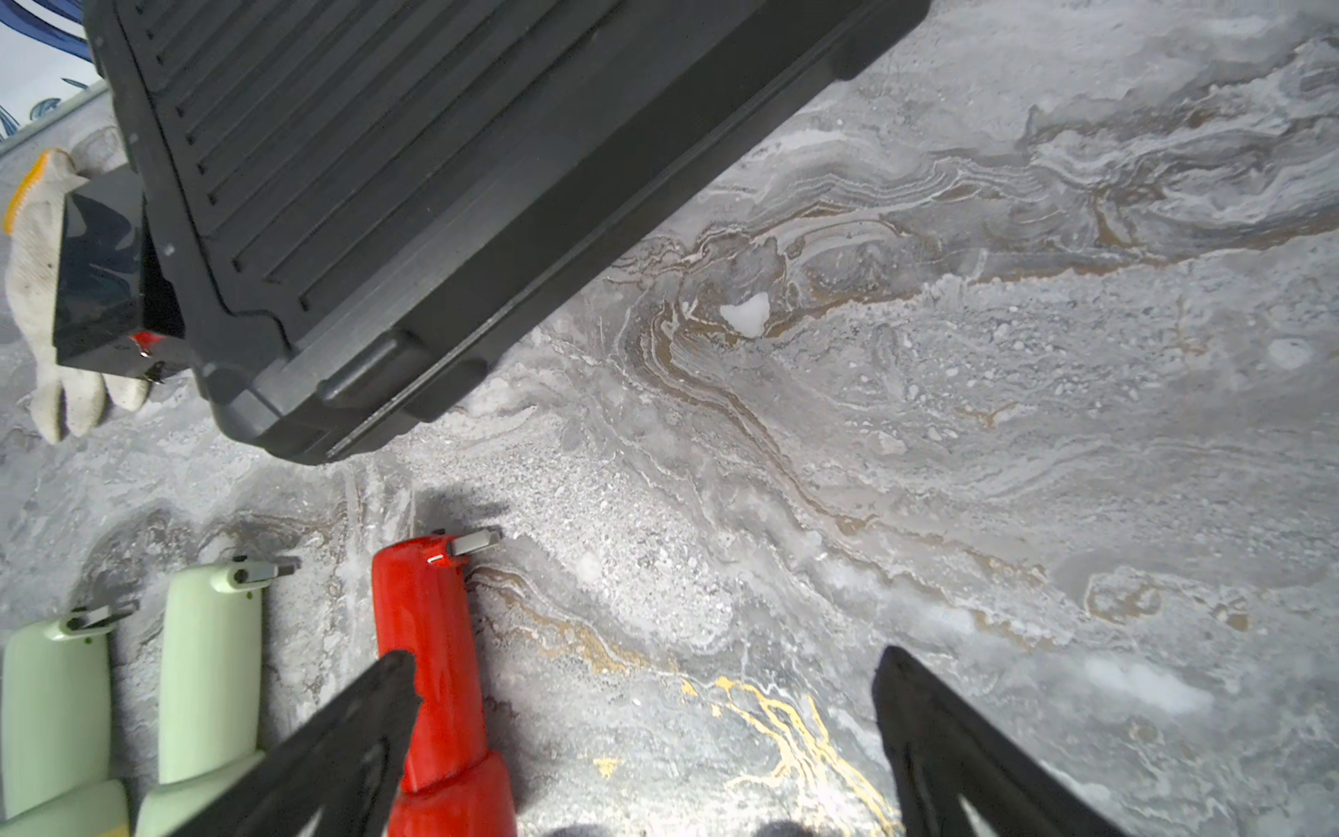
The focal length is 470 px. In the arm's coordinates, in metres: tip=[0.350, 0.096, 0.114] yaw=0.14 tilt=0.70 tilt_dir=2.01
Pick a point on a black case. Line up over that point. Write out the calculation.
Black case: pixel (402, 167)
Where the gripper would land: (713, 592)
Error right in the picture ≈ -0.100 m
Error up in the picture ≈ 0.144 m
Picture right, in the arm's axes = (cos(yaw), sin(yaw)) = (cos(0.14), sin(0.14)) = (0.990, 0.140)
Picture up, in the arm's axes = (-sin(yaw), cos(yaw)) = (-0.140, 0.990)
Move = error right * picture right + error up * picture up = -0.100 * (0.990, 0.140) + 0.144 * (-0.140, 0.990) = (-0.119, 0.129) m
Target = tip + move = (0.350, 0.096) + (-0.119, 0.129) = (0.231, 0.225) m
Length of the move = sqrt((-0.119)^2 + 0.129^2) = 0.176 m
Lined up to begin with (within 0.02 m)? 0.176 >= 0.02, so no
